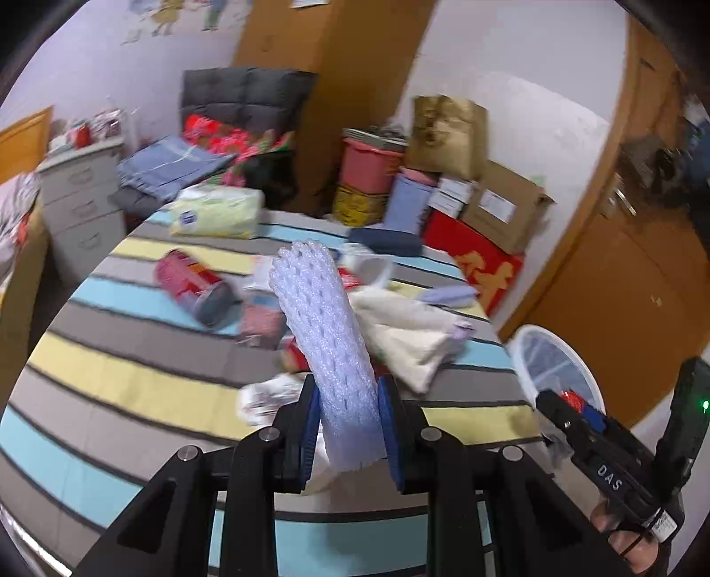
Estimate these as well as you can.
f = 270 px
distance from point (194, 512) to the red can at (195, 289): 20.6cm
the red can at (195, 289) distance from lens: 21.2cm
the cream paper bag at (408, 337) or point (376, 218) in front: the cream paper bag at (408, 337)
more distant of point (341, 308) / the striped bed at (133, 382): the striped bed at (133, 382)
